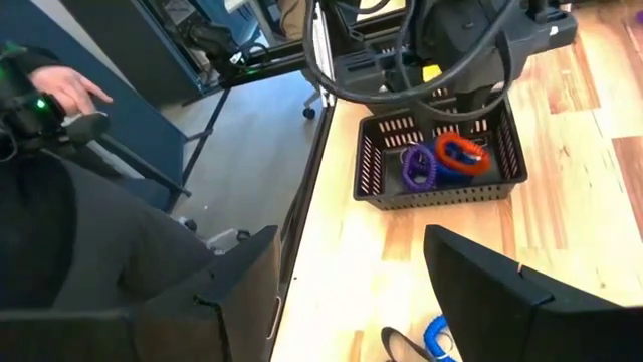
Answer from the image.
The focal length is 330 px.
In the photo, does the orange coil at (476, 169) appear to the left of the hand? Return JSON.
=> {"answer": false}
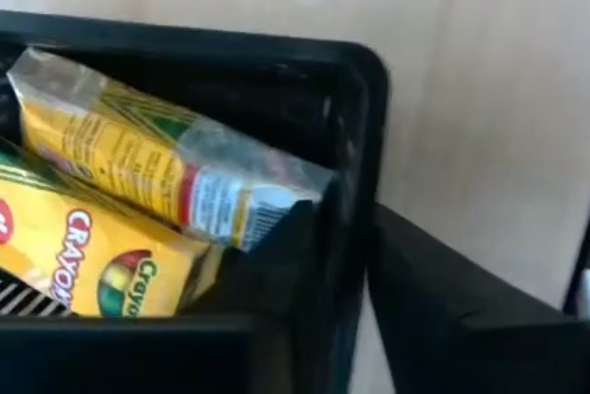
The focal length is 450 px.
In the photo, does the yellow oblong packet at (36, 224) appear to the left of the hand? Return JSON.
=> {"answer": true}
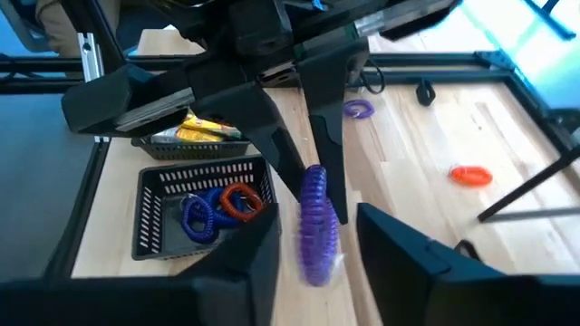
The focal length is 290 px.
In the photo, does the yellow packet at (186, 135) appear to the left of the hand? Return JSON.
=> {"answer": true}
